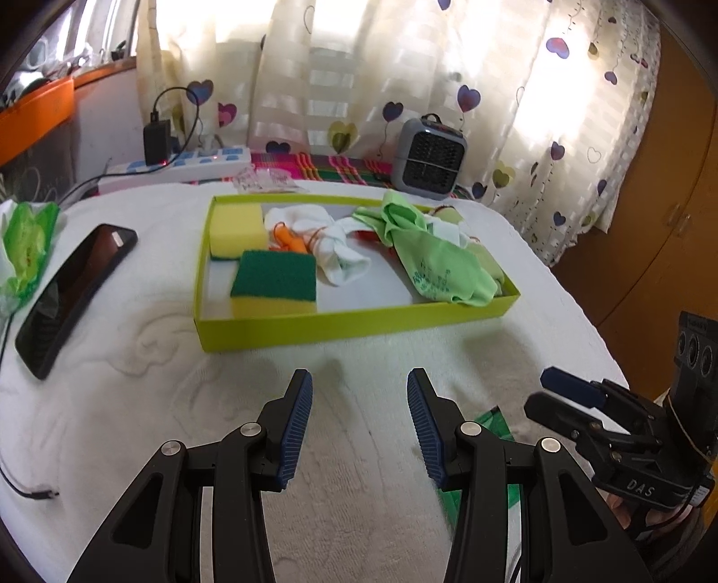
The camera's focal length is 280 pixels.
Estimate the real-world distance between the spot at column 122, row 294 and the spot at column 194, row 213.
124 millimetres

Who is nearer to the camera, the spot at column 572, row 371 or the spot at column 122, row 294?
The spot at column 122, row 294

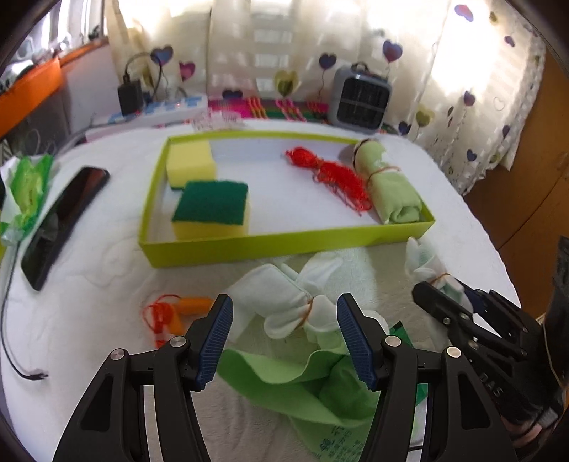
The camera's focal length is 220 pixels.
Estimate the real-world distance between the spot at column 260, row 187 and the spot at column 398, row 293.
172 millimetres

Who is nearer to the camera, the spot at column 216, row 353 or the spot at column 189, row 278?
The spot at column 216, row 353

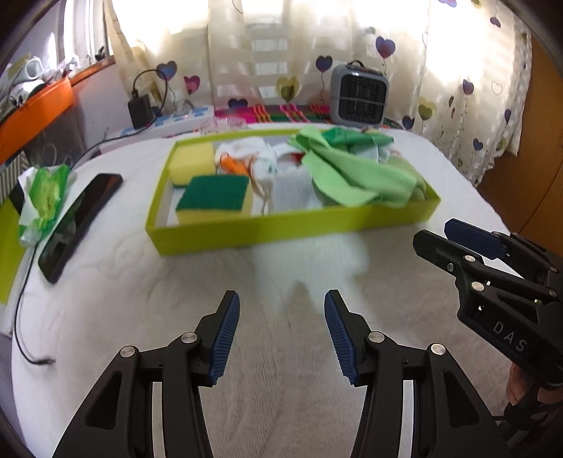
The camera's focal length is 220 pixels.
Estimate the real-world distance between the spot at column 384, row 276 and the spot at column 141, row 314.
197 millimetres

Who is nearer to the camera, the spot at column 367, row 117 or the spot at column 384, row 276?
The spot at column 384, row 276

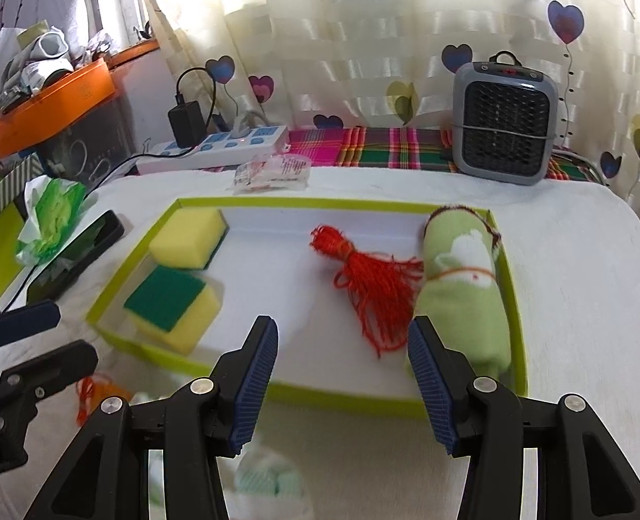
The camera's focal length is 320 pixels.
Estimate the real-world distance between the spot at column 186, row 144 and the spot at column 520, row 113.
453 millimetres

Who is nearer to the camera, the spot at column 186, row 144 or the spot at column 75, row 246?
The spot at column 75, row 246

